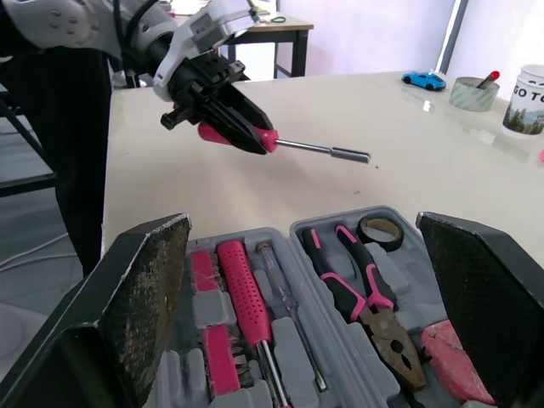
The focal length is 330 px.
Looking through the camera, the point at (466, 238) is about 7.6 centimeters away.
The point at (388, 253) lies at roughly 31.0 centimeters from the camera.
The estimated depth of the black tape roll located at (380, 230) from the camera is 32.9 centimeters.
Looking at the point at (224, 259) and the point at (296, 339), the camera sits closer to the point at (296, 339).
